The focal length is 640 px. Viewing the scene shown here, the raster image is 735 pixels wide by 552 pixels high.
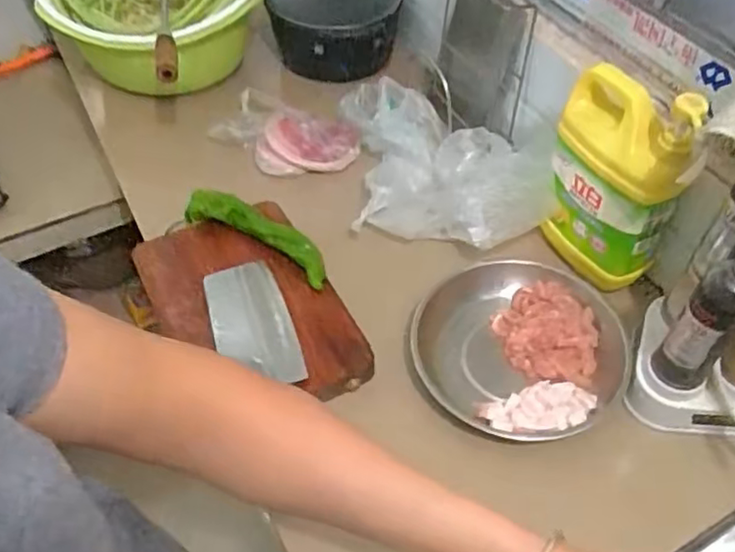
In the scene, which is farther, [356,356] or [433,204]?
[433,204]

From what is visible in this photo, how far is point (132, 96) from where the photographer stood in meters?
1.030

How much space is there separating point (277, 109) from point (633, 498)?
690mm

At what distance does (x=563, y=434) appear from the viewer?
586 millimetres

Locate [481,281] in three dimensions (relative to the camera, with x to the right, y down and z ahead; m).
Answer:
(0.133, 0.007, 0.725)

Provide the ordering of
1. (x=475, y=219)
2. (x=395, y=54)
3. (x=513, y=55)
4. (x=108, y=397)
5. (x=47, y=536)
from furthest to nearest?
(x=395, y=54) → (x=513, y=55) → (x=475, y=219) → (x=108, y=397) → (x=47, y=536)

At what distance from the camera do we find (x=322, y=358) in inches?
26.34

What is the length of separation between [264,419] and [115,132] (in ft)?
2.795

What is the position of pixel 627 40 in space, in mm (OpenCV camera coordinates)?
(282, -253, 686)

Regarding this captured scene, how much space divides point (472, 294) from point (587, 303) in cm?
13.1

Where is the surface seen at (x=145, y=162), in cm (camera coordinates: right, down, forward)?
(-36.6, -18.6, 110.7)

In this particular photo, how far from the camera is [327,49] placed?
3.386ft

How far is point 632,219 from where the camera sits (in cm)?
63.6

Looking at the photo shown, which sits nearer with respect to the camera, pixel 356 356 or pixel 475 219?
pixel 356 356

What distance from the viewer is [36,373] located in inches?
11.16

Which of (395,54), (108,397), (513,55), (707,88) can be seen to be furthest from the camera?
(395,54)

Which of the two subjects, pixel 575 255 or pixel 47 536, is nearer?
pixel 47 536

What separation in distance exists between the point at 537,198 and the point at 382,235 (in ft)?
0.700

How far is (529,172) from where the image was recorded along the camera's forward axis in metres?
0.684

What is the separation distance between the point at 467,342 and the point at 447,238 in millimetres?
154

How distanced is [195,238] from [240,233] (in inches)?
2.33

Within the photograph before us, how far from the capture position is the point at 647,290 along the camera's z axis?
0.746 m

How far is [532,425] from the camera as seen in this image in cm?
61.1
